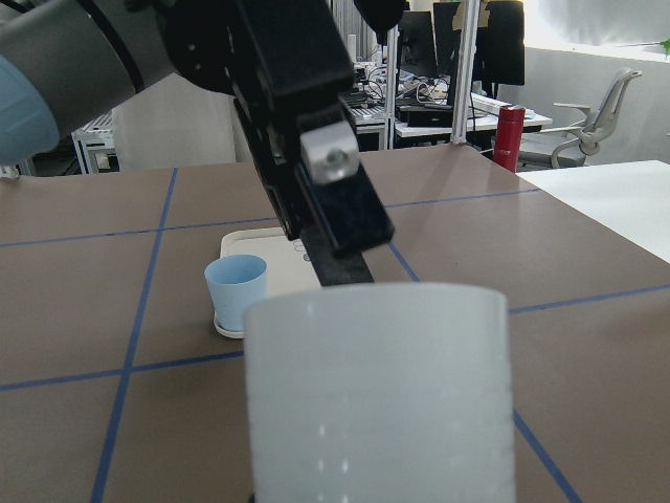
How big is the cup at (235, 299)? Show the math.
True size ~ 9.8 cm
Edges: (235, 255), (235, 331)
Size in pixels = 331 - 255 = 76 px
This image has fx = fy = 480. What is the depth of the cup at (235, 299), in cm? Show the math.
Distance from the camera = focal length * true size / size in pixels = 480 * 9.8 / 76 = 61.9 cm
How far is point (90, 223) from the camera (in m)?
0.948
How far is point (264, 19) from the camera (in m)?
0.178
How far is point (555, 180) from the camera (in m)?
1.401
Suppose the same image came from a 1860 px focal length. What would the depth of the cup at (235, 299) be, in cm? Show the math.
Distance from the camera = focal length * true size / size in pixels = 1860 * 9.8 / 76 = 239.8 cm
